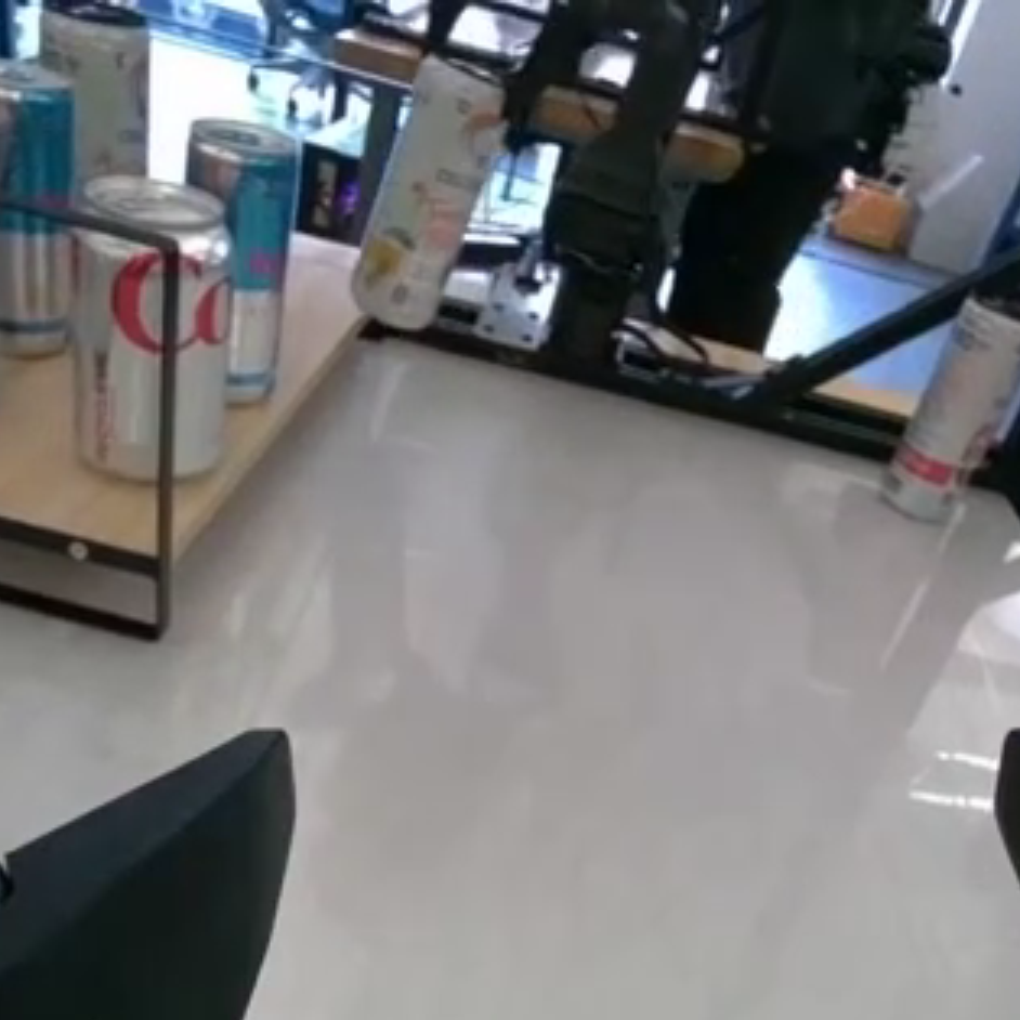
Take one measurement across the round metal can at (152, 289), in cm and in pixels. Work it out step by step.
Actual size ≈ 12.6 cm
Endpoints: (152, 183), (152, 479)
Size in the image = 479 − 183 = 296 px
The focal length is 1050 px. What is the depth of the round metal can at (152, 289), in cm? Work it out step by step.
Distance = focal length × actual size ÷ size in the image = 1050 × 12.6 ÷ 296 = 44.7 cm
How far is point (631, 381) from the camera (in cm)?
84.7
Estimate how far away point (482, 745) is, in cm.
47.7
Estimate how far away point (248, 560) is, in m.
0.544
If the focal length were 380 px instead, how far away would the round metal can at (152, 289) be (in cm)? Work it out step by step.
Distance = focal length × actual size ÷ size in the image = 380 × 12.6 ÷ 296 = 16.2 cm
